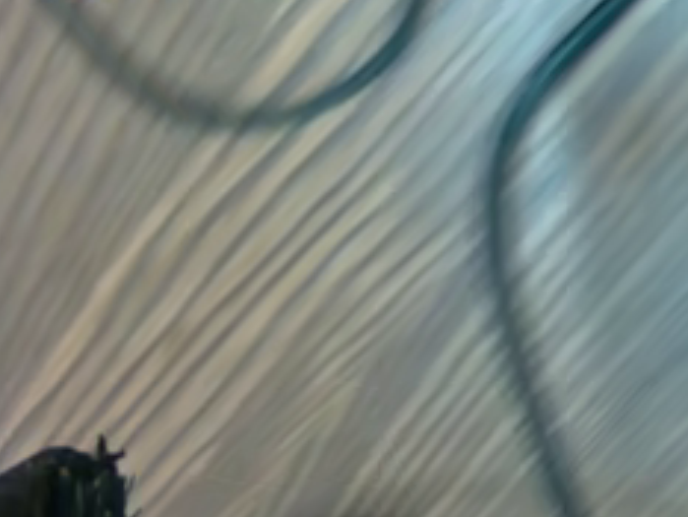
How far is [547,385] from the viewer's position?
23.4 centimetres

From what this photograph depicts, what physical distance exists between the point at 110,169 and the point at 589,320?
5.25 inches

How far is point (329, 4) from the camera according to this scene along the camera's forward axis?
0.752 ft

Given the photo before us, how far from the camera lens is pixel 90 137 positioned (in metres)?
0.27

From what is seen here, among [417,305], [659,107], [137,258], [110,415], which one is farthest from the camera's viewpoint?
[110,415]

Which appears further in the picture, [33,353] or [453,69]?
[33,353]

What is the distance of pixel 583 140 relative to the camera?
0.693 feet

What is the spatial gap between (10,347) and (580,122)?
184 millimetres

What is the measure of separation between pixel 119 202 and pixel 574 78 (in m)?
0.13

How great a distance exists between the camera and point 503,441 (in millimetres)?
245

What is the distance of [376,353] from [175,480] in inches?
3.10

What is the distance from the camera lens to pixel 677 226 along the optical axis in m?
0.21

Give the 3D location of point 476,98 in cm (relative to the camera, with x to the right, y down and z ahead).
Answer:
(3.1, -3.7, 22.0)

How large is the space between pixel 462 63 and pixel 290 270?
0.238 feet

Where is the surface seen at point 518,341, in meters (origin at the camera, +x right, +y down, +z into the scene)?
(0.043, 0.020, 0.234)

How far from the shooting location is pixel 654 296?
0.21 m

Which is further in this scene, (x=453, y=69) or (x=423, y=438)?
(x=423, y=438)

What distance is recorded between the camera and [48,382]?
305 mm

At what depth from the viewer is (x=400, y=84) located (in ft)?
0.75

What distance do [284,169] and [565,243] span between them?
74mm

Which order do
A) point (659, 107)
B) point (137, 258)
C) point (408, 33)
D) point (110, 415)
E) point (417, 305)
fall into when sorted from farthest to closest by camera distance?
point (110, 415) → point (137, 258) → point (417, 305) → point (408, 33) → point (659, 107)

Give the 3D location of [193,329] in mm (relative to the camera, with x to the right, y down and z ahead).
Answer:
(-38, 18, 276)

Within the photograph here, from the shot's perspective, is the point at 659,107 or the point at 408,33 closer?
the point at 659,107
